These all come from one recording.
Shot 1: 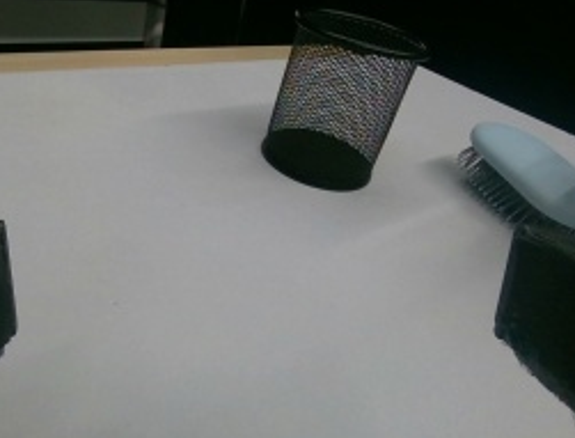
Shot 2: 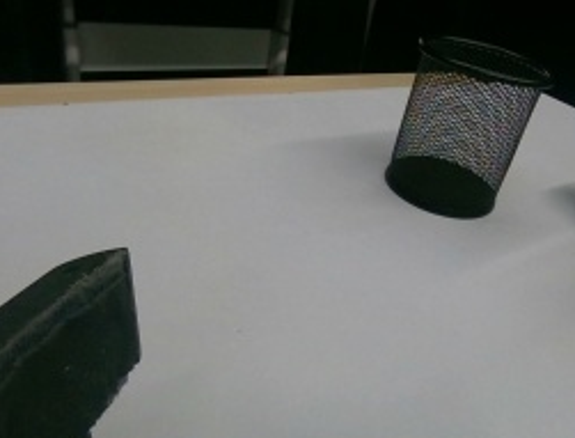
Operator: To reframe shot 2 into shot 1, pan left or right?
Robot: Right.
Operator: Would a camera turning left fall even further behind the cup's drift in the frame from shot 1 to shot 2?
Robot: Yes.
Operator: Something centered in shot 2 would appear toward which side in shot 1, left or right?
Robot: Left.
